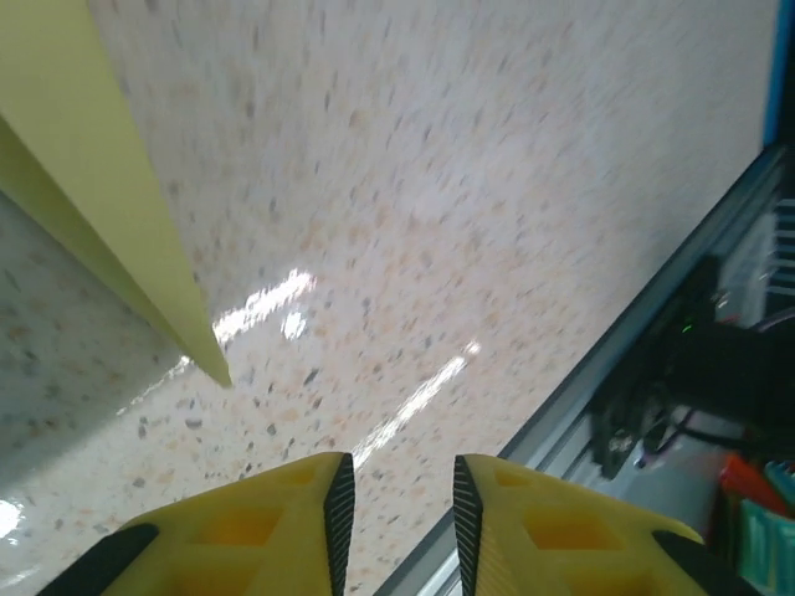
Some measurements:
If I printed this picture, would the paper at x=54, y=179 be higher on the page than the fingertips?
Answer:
yes
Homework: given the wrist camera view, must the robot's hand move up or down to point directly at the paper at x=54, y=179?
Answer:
up
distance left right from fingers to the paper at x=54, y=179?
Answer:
2.3 in left
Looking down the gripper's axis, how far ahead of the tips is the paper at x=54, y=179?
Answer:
approximately 0.5 in
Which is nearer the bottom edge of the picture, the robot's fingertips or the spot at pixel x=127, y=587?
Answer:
the spot at pixel x=127, y=587
